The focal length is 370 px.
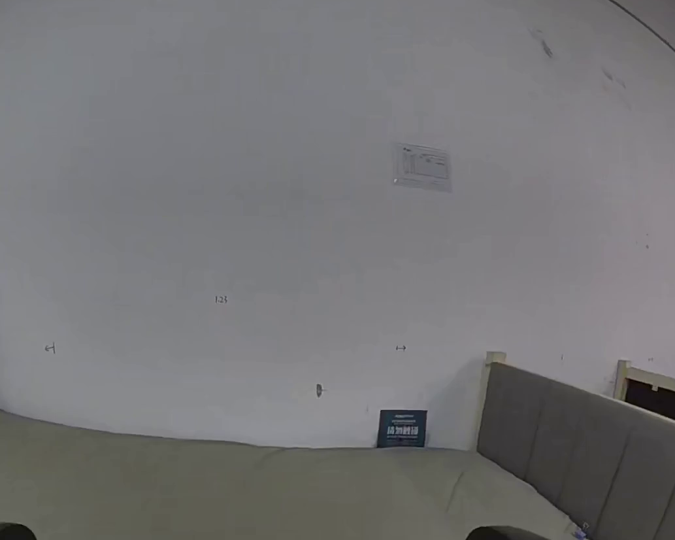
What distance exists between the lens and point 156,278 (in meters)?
1.107

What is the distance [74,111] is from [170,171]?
19.53 inches

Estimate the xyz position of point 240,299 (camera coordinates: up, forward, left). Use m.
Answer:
(-0.089, 1.151, 0.308)

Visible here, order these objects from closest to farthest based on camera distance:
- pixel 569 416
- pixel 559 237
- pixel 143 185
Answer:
pixel 569 416 < pixel 143 185 < pixel 559 237

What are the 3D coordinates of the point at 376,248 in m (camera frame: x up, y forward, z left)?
(0.074, 1.247, -0.129)

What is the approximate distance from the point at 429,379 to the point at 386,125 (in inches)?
35.23

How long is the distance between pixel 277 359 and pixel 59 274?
829mm

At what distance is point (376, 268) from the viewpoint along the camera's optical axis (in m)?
1.242

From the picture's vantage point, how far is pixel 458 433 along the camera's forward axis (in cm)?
124.8

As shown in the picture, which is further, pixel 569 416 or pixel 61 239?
pixel 61 239

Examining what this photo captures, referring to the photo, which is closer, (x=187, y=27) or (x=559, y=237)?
(x=187, y=27)

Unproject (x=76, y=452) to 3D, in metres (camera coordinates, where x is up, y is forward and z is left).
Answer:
(-0.487, 0.759, 0.714)

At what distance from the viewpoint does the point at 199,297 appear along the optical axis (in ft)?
3.699

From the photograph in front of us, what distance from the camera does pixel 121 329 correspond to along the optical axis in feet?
3.507

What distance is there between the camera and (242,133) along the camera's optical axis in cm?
119.8

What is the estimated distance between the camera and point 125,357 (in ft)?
3.481

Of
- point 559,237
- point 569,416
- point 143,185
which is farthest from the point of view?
point 559,237

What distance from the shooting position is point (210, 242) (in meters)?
1.150

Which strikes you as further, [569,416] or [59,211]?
[59,211]

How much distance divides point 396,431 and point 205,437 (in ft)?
2.162

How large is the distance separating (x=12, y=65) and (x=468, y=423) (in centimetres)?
237.4

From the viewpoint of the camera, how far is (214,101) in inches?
46.82

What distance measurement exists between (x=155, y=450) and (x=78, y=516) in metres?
0.402
